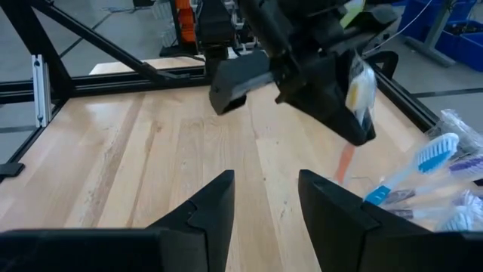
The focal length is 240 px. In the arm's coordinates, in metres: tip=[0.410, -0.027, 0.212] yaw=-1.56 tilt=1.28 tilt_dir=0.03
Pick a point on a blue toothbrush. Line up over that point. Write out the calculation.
Blue toothbrush: at (435, 154)
Spot straight below the gripper: below the picture
Offset right in the picture ≈ 0.111 m
Offset up in the picture ≈ 0.042 m
Picture right, in the arm's axes = (cos(yaw), sin(yaw)) = (cos(-1.56), sin(-1.56)) = (0.011, -1.000)
Picture up, in the arm's axes = (-sin(yaw), cos(yaw)) = (1.000, 0.011)
Move = offset right * picture right + offset up * picture up = 0.111 * (0.011, -1.000) + 0.042 * (1.000, 0.011) = (0.043, -0.111) m
Goal = tip + move = (0.410, -0.027) + (0.043, -0.111) = (0.453, -0.138) m
Length of the move = sqrt(0.043^2 + (-0.111)^2) = 0.119 m
Lined up to begin with (within 0.02 m)? 0.119 >= 0.02, so no
